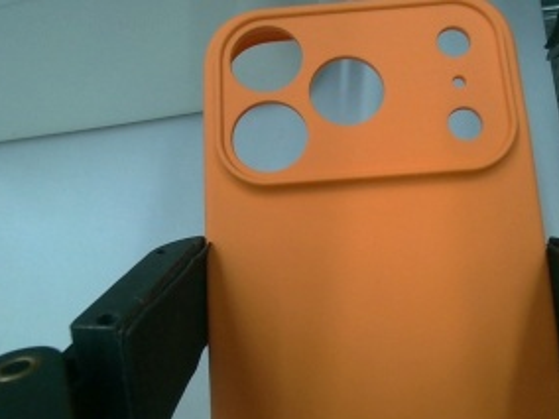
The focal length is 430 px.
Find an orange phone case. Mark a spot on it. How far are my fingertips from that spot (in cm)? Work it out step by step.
Where the fingertips would meet: at (365, 264), depth ≈ 11.4 cm
Orange phone case: at (384, 359), depth ≈ 8.2 cm
Forward = object depth - fingertip depth = 8.2 - 11.4 = -3.2 cm
Right of the fingertips ≈ 0.1 cm
Down from the fingertips ≈ 1.6 cm
Total distance = √(forward² + right² + down²) = √((-3.2)² + 0.1² + 1.6²) = 3.6 cm
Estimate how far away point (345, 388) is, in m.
0.08
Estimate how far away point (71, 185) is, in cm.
26.2
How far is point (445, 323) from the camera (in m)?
0.08
